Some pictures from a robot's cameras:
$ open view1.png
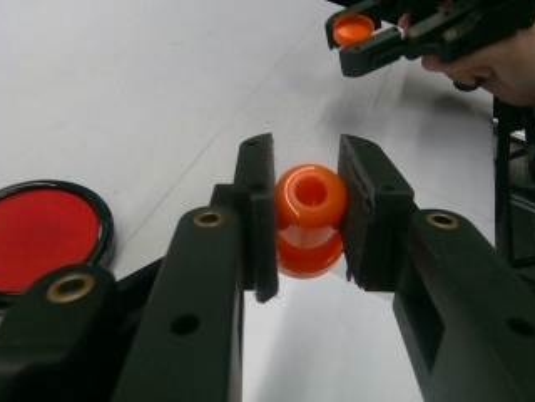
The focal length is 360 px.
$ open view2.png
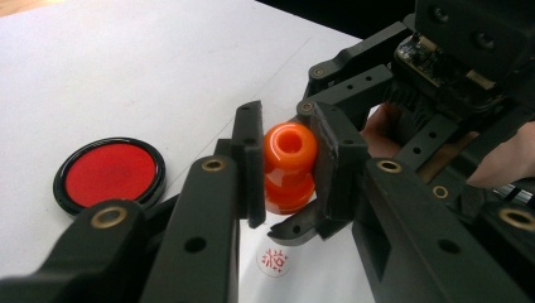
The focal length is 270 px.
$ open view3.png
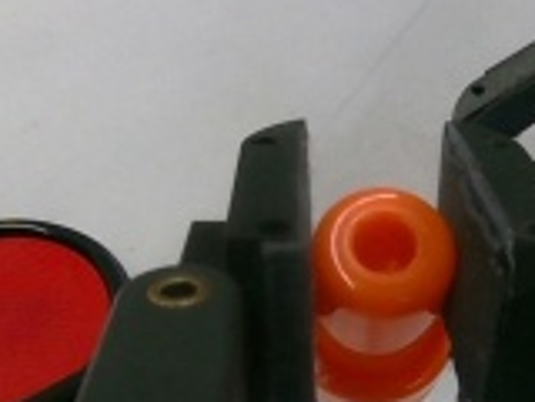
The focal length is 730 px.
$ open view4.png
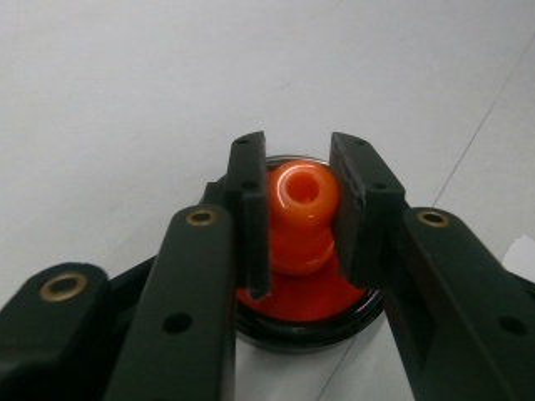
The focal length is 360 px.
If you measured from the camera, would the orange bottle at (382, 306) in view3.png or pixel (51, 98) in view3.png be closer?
I'd say the orange bottle at (382, 306) in view3.png.
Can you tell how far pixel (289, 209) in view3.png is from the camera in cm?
Estimated at 9.0 cm.
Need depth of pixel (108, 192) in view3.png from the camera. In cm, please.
24.9 cm.
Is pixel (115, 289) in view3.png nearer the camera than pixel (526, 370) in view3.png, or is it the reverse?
The nearer one is pixel (526, 370) in view3.png.
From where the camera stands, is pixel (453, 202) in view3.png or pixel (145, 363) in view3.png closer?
Closer: pixel (145, 363) in view3.png
